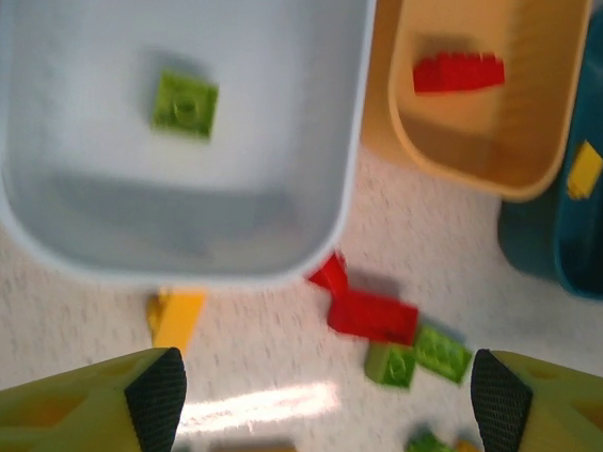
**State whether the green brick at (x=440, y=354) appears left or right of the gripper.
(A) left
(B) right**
(B) right

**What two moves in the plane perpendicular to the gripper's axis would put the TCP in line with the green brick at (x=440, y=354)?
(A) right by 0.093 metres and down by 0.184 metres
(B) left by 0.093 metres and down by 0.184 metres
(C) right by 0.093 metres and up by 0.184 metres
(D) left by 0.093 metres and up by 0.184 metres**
(A) right by 0.093 metres and down by 0.184 metres

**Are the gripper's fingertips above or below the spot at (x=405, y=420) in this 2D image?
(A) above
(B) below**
(A) above

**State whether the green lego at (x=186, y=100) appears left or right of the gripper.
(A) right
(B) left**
(B) left

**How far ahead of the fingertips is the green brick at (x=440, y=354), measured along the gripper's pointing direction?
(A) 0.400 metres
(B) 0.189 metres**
(B) 0.189 metres

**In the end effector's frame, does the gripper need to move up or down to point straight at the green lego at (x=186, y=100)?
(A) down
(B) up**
(B) up

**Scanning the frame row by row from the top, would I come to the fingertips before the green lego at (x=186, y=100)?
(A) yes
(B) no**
(B) no

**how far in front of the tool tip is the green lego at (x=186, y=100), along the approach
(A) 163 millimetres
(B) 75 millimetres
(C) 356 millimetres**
(A) 163 millimetres

